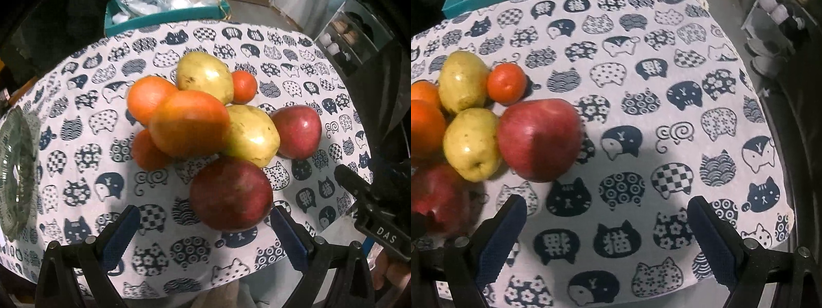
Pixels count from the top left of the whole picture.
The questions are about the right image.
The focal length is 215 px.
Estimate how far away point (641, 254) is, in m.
0.16
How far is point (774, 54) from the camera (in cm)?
70.8
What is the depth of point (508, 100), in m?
0.21
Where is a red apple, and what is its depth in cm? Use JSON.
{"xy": [540, 140], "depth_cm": 14.5}
